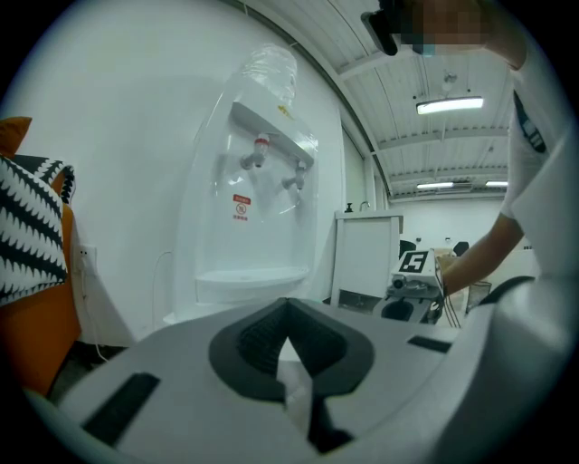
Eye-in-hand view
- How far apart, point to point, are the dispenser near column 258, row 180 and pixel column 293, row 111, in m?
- 0.220 m
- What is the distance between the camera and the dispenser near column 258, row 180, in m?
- 0.261 m
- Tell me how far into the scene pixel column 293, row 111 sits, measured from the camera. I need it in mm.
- 284 mm
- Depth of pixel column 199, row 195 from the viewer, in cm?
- 15.6 cm
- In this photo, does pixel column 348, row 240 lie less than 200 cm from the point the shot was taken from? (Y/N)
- Y
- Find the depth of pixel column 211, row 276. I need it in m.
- 0.166 m
